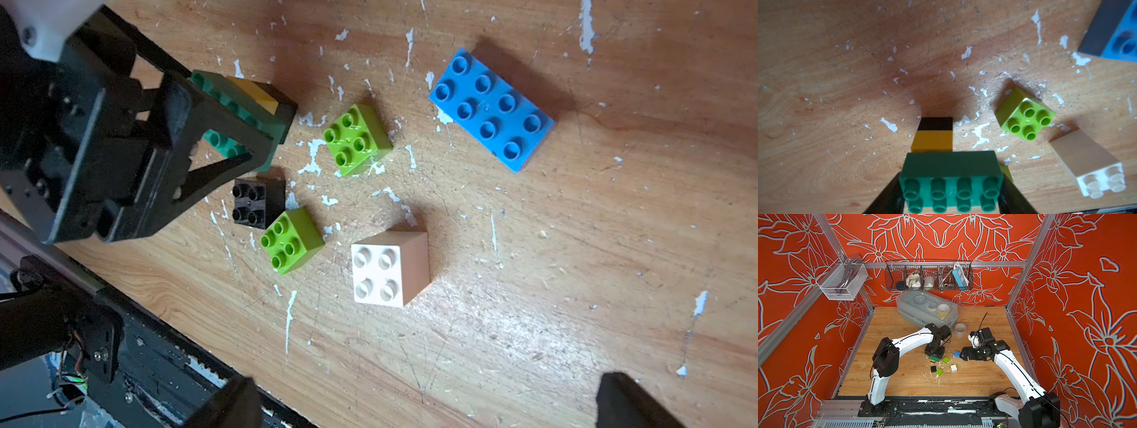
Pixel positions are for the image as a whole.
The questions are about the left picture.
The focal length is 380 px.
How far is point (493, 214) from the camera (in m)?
0.224
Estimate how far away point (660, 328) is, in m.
0.192
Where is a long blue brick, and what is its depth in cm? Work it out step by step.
Location: (493, 109)
Edge pixels: (443, 74), (536, 148)
Apparent size = √((536 - 443)² + (148 - 74)²) = 119 px
True size ≈ 6.3 cm
Depth = focal length · true size / apparent size = 380 · 6.3 / 119 = 20.1 cm
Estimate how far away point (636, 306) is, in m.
0.195
